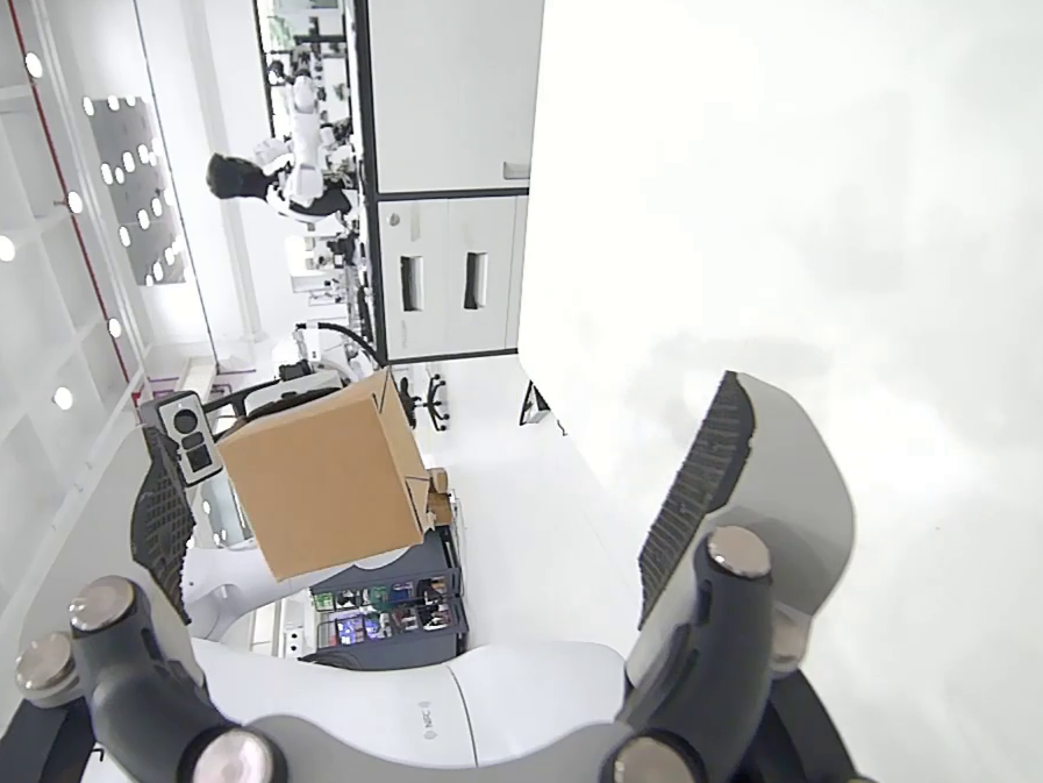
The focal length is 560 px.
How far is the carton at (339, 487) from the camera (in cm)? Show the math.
True size ≈ 8.4 cm
Edge pixels: (307, 403), (366, 557)
Size in the image = √((366 - 307)² + (557 - 403)²) = 165 px
Depth = focal length · true size / size in the image = 560 · 8.4 / 165 = 28.5 cm
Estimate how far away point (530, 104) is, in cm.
98.2
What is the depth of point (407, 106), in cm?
94.7
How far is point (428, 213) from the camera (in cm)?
105.9
